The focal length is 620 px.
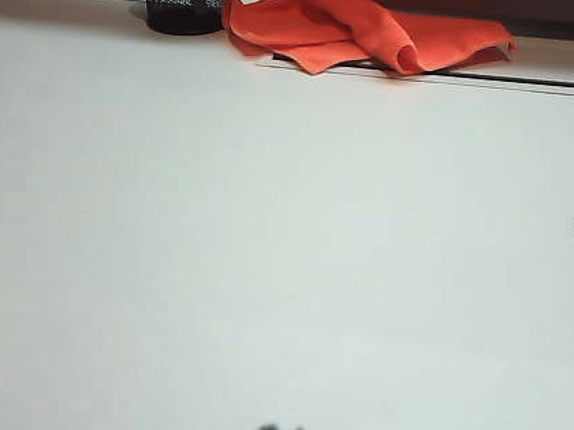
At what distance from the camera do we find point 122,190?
0.410m

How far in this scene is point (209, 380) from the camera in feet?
0.923

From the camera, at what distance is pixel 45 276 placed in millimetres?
342

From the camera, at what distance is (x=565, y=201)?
15.61 inches

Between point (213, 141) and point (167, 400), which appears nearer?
point (167, 400)

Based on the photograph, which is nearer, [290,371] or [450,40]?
[290,371]

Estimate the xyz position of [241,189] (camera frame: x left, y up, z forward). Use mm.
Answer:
(30, 17, 411)

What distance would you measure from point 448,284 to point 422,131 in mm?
182

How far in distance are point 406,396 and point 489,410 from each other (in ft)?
0.118

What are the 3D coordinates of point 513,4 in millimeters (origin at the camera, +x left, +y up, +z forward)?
(-240, 224, 640)

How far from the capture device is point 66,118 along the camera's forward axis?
0.495m

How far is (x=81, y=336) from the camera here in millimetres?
305

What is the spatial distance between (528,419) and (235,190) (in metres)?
0.228

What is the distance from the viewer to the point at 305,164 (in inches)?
17.20

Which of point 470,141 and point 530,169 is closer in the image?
point 530,169

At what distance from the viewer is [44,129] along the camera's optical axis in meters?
0.480

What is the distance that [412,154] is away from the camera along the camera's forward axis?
0.448 meters

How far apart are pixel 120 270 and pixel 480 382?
7.64 inches

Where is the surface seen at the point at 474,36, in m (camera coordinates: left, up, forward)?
(-0.186, 0.178, 0.600)

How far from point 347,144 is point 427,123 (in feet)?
0.249

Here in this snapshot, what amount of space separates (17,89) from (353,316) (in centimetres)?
37.6

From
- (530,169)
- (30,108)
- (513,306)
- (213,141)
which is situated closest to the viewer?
(513,306)

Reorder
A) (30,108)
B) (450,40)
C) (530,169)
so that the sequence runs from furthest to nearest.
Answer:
(450,40)
(30,108)
(530,169)
